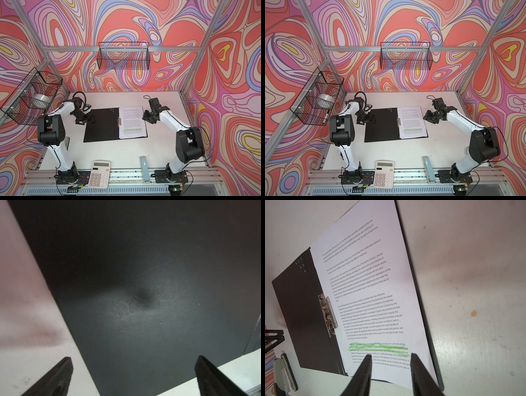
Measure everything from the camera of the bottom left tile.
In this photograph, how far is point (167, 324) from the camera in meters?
0.128

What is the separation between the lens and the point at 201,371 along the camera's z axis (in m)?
0.088

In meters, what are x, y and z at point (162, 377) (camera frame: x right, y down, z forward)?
(0.043, 0.099, 0.173)

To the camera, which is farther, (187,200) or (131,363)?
(131,363)

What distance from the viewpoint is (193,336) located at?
15.0 cm

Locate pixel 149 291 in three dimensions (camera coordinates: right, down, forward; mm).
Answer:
(16, -5, 104)

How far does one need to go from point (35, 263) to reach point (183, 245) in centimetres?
9.8

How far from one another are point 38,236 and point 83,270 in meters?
0.028

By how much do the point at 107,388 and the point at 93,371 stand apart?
0.035 meters

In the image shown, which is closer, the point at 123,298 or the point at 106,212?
the point at 106,212

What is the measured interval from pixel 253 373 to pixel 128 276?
0.386 meters

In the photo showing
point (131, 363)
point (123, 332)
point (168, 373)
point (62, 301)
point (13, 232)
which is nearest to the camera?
point (13, 232)

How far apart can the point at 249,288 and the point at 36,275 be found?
0.200m

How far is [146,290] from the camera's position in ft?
0.334

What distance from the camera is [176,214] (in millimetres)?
81

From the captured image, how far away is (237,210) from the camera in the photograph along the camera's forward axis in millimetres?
93

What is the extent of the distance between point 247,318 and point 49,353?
0.231m

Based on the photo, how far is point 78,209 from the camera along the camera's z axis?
0.066 metres

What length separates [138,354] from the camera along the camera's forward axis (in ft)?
0.447

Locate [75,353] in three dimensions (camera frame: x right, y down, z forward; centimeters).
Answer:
(-4.7, 4.4, 11.1)

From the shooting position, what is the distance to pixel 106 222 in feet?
0.238

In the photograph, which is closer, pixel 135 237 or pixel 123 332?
pixel 135 237

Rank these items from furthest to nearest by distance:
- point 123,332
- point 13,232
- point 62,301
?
point 123,332
point 62,301
point 13,232
